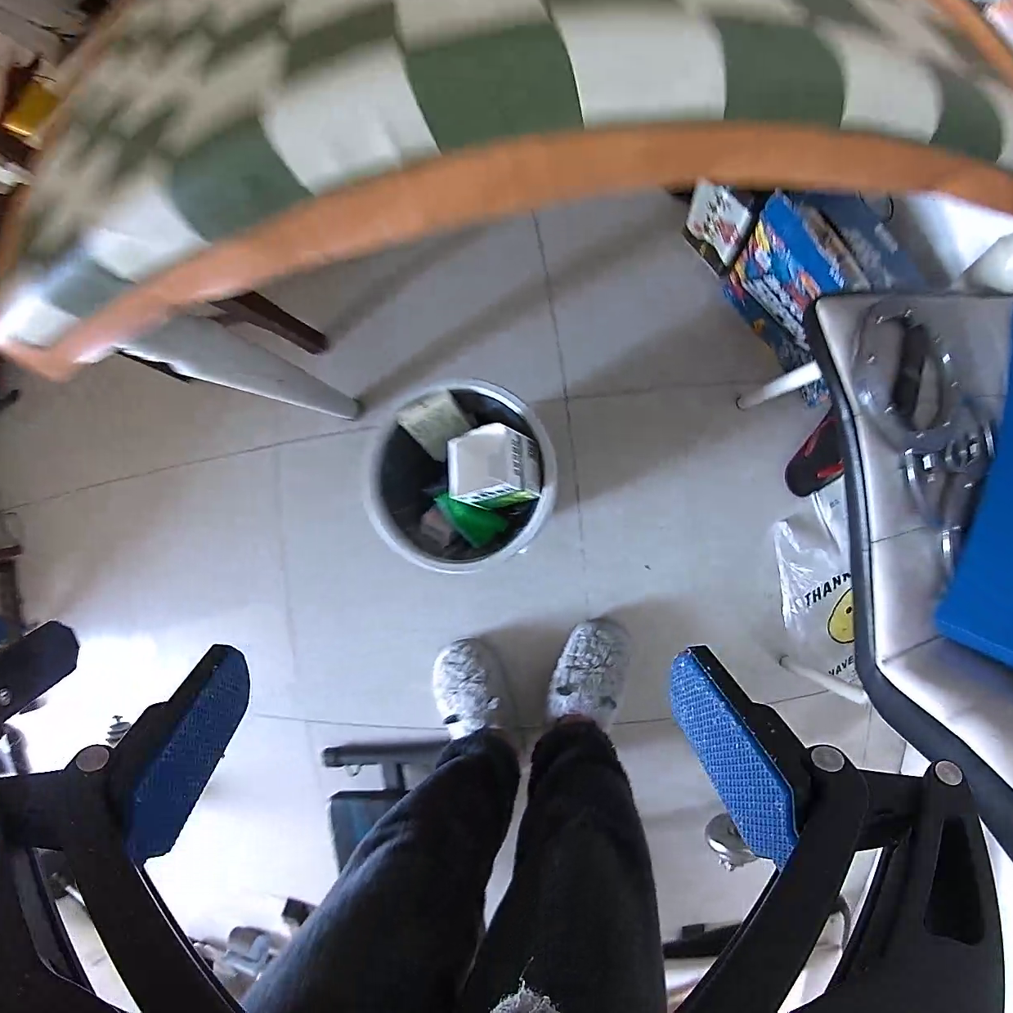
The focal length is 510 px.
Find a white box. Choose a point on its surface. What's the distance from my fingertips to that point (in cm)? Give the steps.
Where the fingertips would meet: at (463, 643), depth ≈ 12.9 cm
White box: at (490, 461), depth ≈ 60.9 cm
Ahead = object depth - fingertip depth = 60.9 - 12.9 = 48.0 cm
Right of the fingertips ≈ 3.6 cm
Down from the fingertips ≈ -8.9 cm
Distance = sqrt(ahead^2 + right^2 + down^2) = sqrt(48.0^2 + 3.6^2 + (-8.9)^2) = 49.0 cm
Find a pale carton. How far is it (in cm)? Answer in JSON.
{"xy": [427, 417], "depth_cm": 66.6}
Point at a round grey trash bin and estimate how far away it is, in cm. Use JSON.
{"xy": [380, 522], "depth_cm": 66.7}
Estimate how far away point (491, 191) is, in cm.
22.9
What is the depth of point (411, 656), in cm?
94.1
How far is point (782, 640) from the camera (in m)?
0.770
